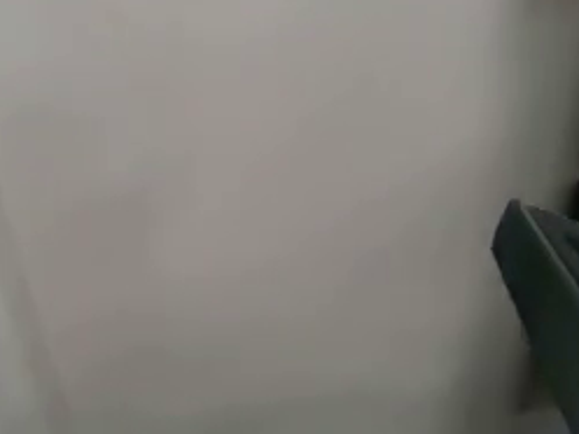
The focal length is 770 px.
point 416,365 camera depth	70.8 cm
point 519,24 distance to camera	51.2 cm
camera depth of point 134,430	70.3 cm
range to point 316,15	48.0 cm
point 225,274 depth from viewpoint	60.0 cm
